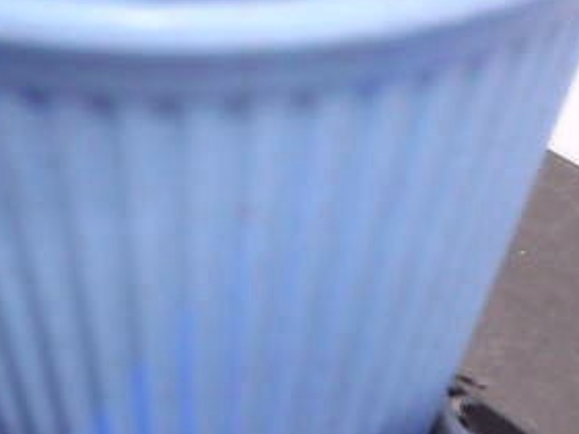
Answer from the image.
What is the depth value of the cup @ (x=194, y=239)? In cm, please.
About 6.1cm.
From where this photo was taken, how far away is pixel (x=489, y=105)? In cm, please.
About 6.2cm.
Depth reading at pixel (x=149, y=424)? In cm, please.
About 7.5cm.
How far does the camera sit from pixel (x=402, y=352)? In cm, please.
About 7.8cm.
